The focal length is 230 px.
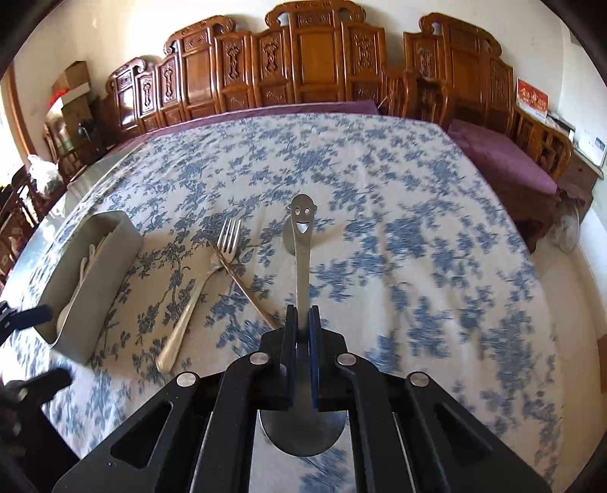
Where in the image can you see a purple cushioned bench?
(501,159)

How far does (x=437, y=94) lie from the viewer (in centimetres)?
55.9

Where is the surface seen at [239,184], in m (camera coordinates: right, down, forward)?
(-0.096, -0.110, 0.339)

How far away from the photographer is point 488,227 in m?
0.242

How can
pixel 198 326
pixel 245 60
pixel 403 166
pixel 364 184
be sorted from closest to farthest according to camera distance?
pixel 198 326 < pixel 364 184 < pixel 403 166 < pixel 245 60

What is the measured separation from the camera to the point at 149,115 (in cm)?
116.3

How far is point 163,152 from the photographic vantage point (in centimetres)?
51.4

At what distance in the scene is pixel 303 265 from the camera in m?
0.123

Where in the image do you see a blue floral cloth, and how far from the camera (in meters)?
[417, 228], 0.250 meters

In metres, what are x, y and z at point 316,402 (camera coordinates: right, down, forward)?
(0.005, 0.048, 0.066)

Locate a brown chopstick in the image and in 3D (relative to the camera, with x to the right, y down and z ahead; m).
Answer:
(242,286), at (-0.057, 0.029, 0.218)

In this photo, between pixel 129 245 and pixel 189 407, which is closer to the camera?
pixel 189 407

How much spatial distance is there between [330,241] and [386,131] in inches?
14.46

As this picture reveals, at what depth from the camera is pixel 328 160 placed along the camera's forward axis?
363 millimetres

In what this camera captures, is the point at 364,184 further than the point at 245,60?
No

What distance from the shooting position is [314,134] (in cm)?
44.5

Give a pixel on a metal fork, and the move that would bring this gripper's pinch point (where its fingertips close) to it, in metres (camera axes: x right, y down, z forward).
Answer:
(197, 292), offset (-0.105, 0.000, 0.086)

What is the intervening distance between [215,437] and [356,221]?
0.253 meters

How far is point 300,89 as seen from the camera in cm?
99.8

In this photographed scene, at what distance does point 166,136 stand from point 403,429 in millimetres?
879

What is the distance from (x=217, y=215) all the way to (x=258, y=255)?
0.099m

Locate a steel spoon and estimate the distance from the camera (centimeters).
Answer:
(302,266), 12.3 centimeters
